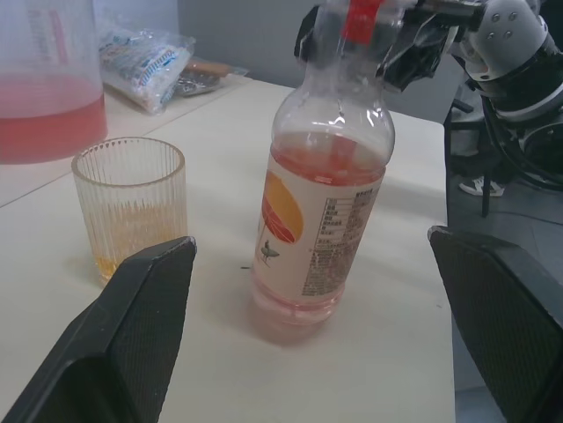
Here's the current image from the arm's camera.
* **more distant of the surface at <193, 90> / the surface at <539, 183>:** the surface at <193, 90>
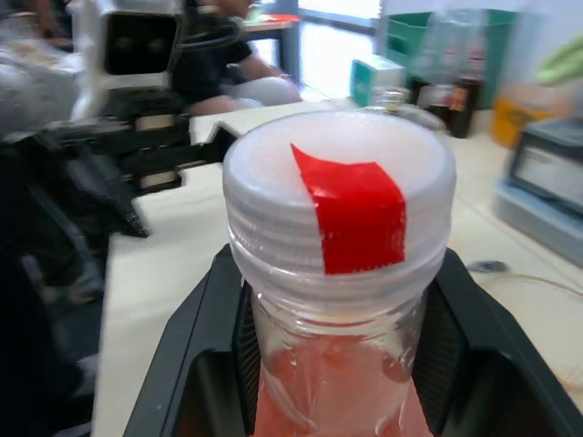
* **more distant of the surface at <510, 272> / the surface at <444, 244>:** the surface at <510, 272>
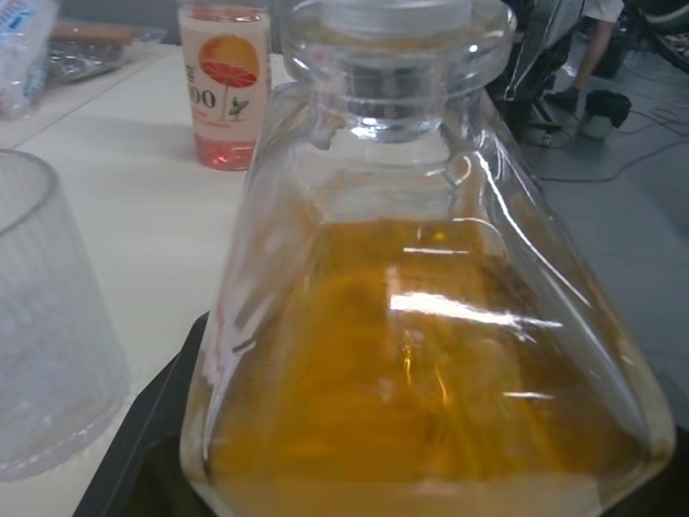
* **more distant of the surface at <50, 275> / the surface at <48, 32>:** the surface at <48, 32>
